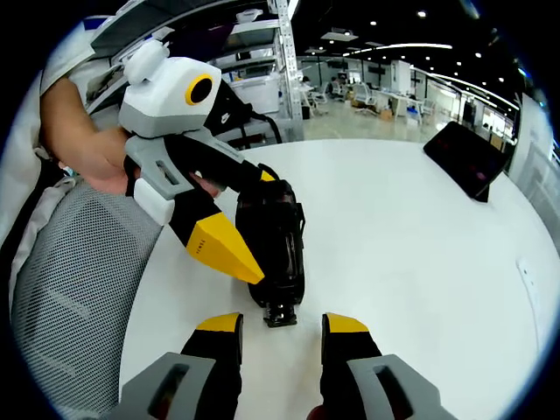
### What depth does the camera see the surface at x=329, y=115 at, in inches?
126.2 inches, roughly.

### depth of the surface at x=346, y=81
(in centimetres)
Looks like 388.8 centimetres.

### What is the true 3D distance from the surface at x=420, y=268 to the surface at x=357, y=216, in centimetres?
Approximately 10.4 centimetres.

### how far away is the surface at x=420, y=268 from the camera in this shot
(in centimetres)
Approximately 15.8 centimetres.

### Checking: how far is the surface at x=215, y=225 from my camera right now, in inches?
3.9 inches, roughly.

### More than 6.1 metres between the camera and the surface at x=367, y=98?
no

